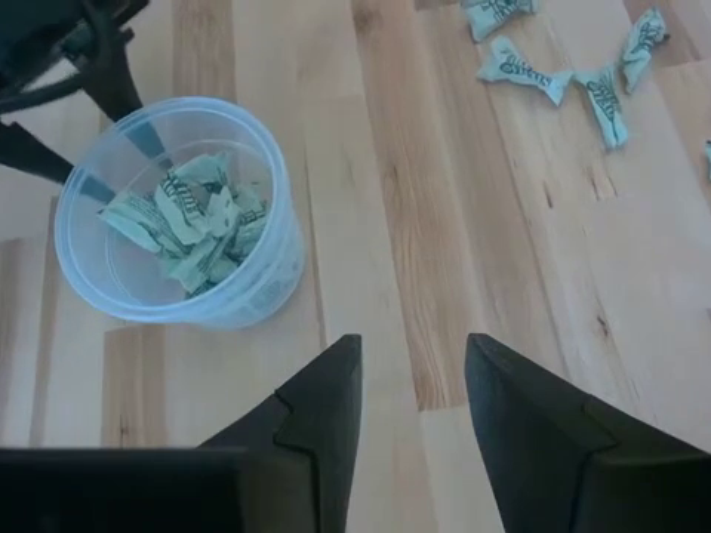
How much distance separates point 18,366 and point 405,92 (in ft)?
0.96

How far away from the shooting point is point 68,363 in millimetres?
288

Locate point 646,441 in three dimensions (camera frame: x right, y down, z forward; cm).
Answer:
(3.7, 2.2, 5.9)

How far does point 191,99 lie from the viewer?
0.22m

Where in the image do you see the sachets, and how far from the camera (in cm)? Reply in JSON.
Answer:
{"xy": [590, 89], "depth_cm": 28.3}

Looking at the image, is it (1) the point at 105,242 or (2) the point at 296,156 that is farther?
(2) the point at 296,156

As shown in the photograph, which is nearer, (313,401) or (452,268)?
(313,401)

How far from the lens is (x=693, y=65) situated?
28.5cm

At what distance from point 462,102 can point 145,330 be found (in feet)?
0.78

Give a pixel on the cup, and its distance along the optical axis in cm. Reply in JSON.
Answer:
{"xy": [175, 215], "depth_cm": 23.5}

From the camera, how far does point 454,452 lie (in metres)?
0.24

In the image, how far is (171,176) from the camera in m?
0.24

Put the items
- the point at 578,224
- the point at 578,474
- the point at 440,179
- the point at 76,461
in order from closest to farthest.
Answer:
1. the point at 76,461
2. the point at 578,474
3. the point at 578,224
4. the point at 440,179

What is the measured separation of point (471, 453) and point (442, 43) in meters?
0.26

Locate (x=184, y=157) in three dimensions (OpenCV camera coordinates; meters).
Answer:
(-0.087, -0.055, 0.247)

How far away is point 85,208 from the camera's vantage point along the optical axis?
22.3 cm

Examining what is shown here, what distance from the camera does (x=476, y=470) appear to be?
0.23 meters

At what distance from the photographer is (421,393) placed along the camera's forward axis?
0.25 meters

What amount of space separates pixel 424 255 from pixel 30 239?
25.9 cm

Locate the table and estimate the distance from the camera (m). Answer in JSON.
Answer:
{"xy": [382, 193], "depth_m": 0.291}
